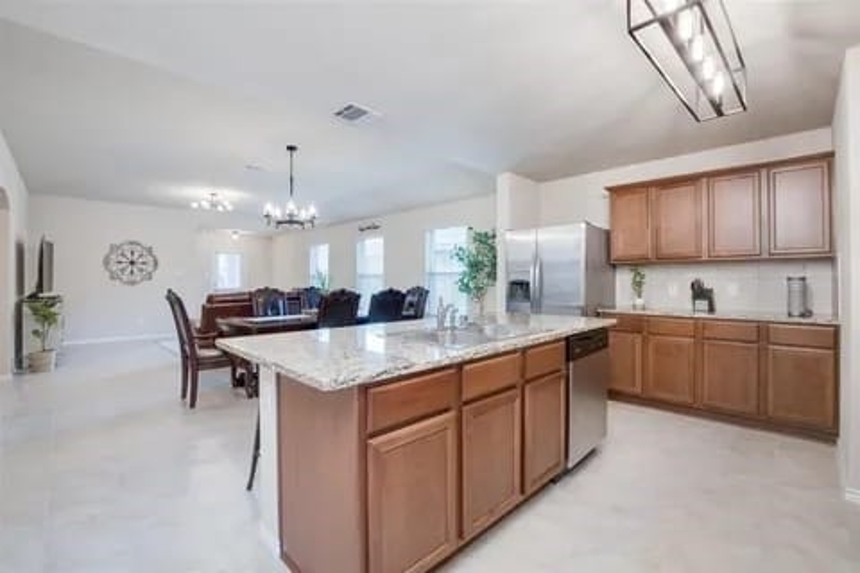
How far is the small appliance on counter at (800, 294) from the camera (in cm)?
355.5
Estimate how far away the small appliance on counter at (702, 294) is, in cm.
408.2
